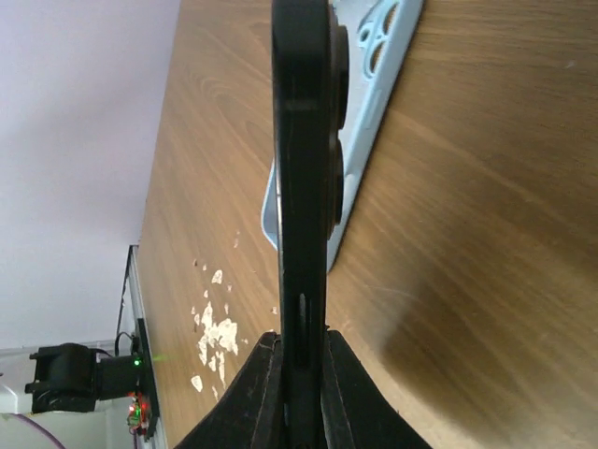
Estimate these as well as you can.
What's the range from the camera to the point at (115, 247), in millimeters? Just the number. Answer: 785
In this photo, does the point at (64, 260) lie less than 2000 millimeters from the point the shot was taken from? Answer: yes
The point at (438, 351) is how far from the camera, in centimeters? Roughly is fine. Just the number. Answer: 14
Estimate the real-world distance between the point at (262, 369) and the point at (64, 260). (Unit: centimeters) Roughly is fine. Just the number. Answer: 84
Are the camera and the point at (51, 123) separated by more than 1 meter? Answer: no
